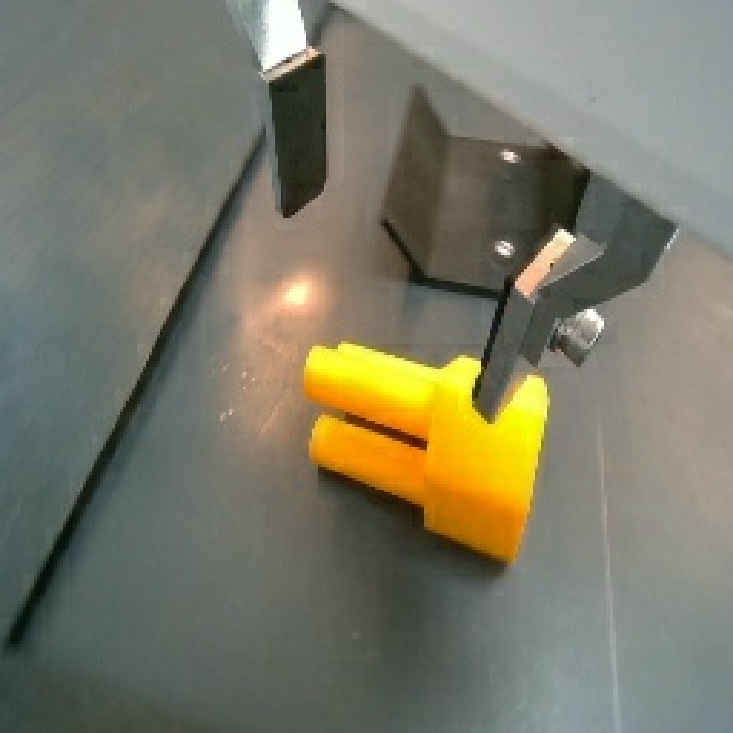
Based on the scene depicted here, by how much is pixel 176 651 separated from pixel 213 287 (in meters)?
0.166

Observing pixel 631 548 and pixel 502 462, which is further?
pixel 631 548

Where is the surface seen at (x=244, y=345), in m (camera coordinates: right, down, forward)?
(-0.068, -0.011, 0.269)

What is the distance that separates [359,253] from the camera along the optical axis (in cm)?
30.1

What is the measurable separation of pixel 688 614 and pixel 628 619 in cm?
2.6

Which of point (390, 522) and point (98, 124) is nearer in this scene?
point (390, 522)

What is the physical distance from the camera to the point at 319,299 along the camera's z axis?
283mm

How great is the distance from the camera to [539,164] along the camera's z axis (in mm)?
323

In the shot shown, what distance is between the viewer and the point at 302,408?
9.72 inches

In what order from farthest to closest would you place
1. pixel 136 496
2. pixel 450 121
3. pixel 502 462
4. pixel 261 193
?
pixel 450 121 → pixel 261 193 → pixel 136 496 → pixel 502 462

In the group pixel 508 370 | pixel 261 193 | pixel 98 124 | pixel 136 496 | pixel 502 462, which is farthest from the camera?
pixel 261 193

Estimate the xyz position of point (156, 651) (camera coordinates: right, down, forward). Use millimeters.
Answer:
(-87, 92, 193)

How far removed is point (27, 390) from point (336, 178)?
0.734ft

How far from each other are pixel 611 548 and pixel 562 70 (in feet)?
0.624

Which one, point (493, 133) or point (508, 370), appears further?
point (493, 133)

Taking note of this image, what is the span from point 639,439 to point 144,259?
286 mm

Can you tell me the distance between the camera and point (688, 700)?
175mm

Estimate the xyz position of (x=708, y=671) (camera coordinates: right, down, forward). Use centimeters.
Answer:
(14.1, 9.1, 17.9)

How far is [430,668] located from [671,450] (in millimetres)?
148

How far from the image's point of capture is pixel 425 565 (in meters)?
0.204

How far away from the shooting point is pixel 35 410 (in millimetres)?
214

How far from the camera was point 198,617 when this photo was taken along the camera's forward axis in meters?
0.199

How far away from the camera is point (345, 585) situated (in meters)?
0.202
